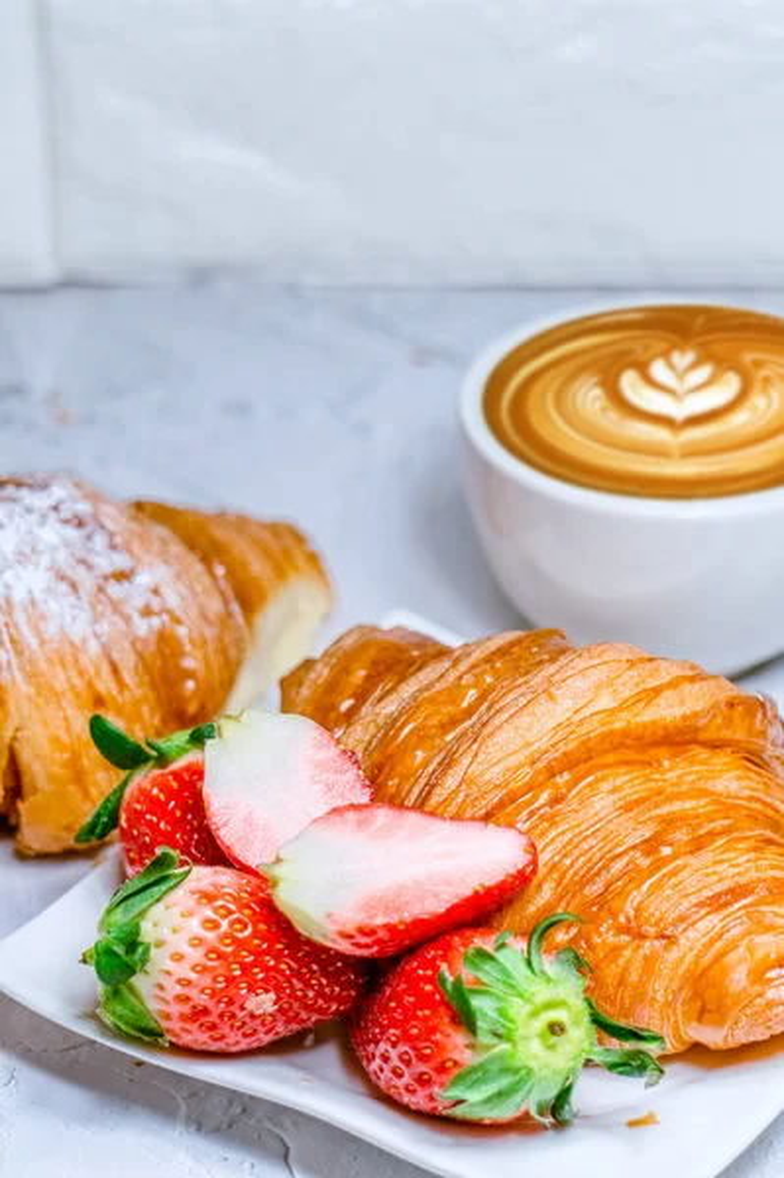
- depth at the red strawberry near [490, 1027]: 43.2 cm
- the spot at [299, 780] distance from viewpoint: 47.5 cm
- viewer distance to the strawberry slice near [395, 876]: 45.2 cm
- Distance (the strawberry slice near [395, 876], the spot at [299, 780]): 3.2 cm
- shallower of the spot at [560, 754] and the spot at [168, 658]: the spot at [560, 754]
